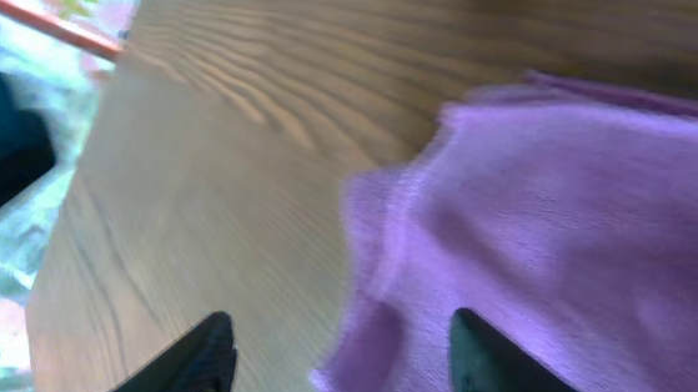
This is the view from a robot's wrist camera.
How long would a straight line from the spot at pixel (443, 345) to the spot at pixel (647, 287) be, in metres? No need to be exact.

0.06 metres.

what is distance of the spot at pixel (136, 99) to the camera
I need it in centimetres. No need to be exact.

49 centimetres.

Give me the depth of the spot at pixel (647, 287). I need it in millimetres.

125 millimetres.

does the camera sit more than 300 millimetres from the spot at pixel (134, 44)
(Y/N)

Y.

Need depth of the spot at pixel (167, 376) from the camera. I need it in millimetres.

68 millimetres.

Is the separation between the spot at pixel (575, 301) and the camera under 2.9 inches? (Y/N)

N.

